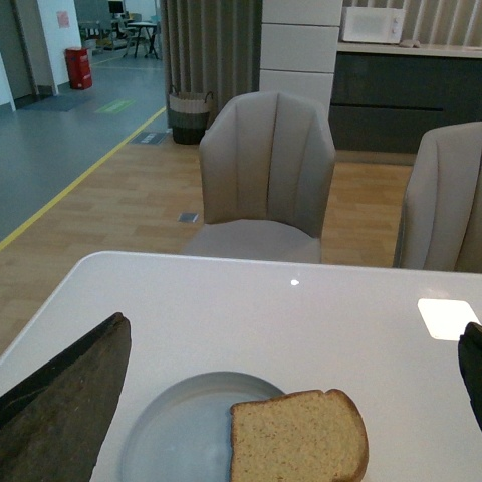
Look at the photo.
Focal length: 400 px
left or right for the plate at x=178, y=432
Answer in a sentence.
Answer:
To reach the plate at x=178, y=432, the hand has to go left.
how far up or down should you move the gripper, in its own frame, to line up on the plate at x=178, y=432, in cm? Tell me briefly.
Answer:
The gripper should go 34.3 cm down.
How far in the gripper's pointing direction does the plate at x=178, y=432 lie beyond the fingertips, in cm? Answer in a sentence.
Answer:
To be level with the plate at x=178, y=432, the gripper must still advance 21.2 cm.
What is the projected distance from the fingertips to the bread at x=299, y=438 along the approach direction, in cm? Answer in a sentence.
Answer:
In the pointing direction, the distance still to close between the jaws and the bread at x=299, y=438 is 18.2 cm.
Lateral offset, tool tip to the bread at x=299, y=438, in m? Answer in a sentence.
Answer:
Measured left/right from the fingertips, the bread at x=299, y=438 sits 0.036 m to the right.
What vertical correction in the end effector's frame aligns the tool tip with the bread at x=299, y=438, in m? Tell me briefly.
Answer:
Shift 0.311 m down.
